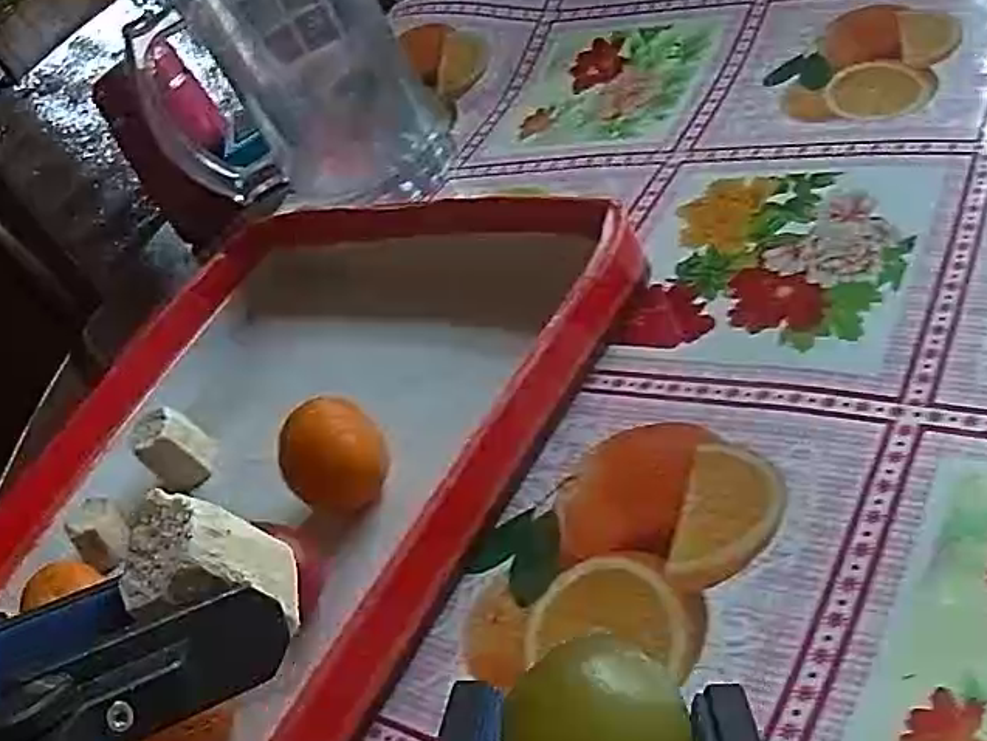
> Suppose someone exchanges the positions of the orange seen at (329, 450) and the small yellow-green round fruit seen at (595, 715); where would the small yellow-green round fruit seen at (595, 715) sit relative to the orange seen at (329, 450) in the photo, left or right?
left
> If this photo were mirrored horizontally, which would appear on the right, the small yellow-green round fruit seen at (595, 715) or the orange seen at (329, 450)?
the orange
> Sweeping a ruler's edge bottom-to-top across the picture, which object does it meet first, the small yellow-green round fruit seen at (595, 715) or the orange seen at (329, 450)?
the small yellow-green round fruit
